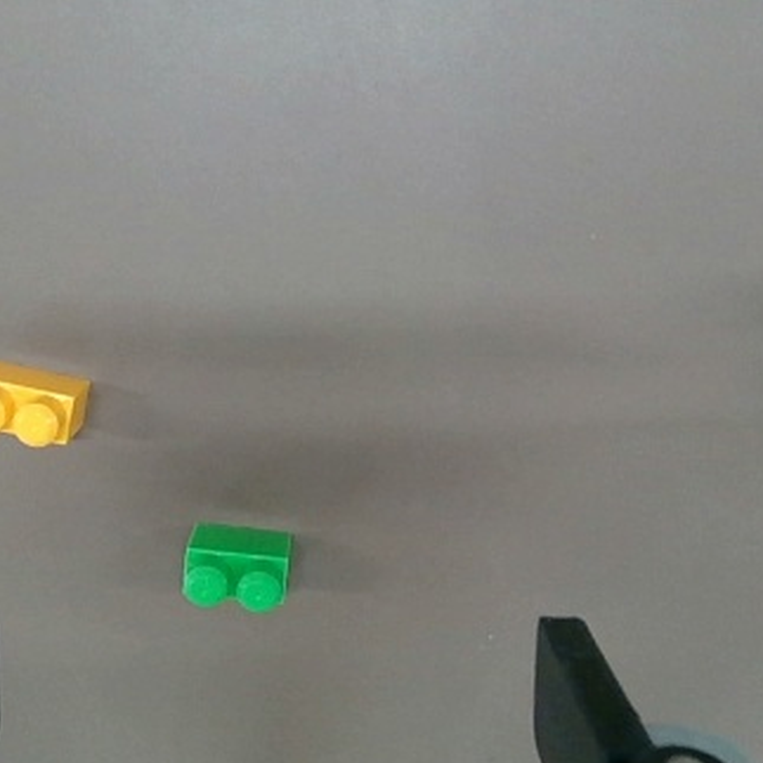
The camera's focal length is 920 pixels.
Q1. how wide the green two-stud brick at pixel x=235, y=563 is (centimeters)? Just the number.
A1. 6

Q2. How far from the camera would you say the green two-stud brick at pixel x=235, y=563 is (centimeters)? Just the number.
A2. 55

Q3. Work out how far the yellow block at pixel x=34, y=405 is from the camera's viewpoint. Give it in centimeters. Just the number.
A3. 52

